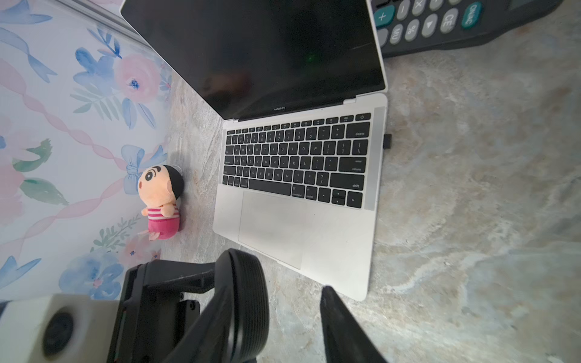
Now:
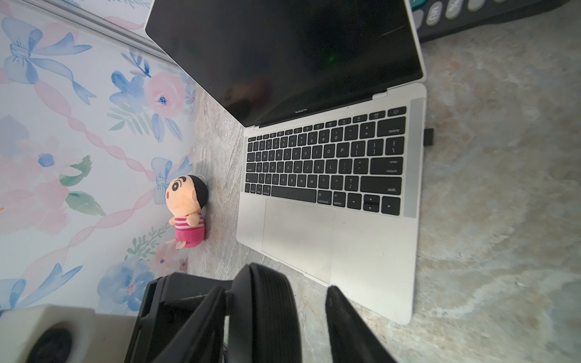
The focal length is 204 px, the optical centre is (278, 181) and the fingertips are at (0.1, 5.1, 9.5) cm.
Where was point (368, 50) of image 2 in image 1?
[340, 59]
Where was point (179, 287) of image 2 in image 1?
[162, 271]
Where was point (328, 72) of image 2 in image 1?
[305, 73]
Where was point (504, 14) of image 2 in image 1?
[449, 43]
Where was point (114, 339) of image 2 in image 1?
[102, 320]
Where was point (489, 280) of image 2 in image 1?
[426, 261]
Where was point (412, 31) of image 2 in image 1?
[376, 47]
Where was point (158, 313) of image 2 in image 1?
[142, 295]
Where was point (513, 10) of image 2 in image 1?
[455, 41]
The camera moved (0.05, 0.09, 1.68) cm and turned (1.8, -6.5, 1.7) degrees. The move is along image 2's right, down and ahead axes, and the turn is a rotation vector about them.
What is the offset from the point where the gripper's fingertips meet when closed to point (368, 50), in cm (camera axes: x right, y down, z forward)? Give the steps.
Same point in image 1: (340, 59)
Lens distortion: small
Without the rotation = (340, 59) rotated by (-1.8, 6.5, -1.7) degrees = (361, 61)
Shift in y = 61 - 50 = 11 px
Pixels from centre = 61 - 181 = -120 px
Depth = (focal length * move down - pixels from centre * move ahead) / shift = (204 * 0.09 - (-120) * 1.68) / 11 = (18.36 - (-201.6)) / 11 = 219.96 / 11 = 20.0 cm
Right of the camera ≈ 8.9 cm
Down from the camera ≈ -12.1 cm
From the fingertips = (right, down, depth) - fingertips = (8.9, -12.1, 20.0) - (0.1, 5.1, 9.5) = (8.8, -17.2, 10.5) cm
Between the fingers? no
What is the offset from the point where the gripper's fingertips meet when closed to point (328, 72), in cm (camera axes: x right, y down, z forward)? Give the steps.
Same point in image 1: (305, 73)
Lens distortion: small
Without the rotation = (305, 73) rotated by (-1.8, 6.5, -1.7) degrees = (325, 78)
Shift in y = 78 - 72 = 6 px, too small to triangulate
Depth by eye ≈ 23.1 cm
Right of the camera ≈ 5.8 cm
Down from the camera ≈ -11.6 cm
From the fingertips = (right, down, depth) - fingertips = (5.8, -11.6, 23.1) - (0.1, 5.1, 9.5) = (5.7, -16.7, 13.6) cm
Between the fingers? no
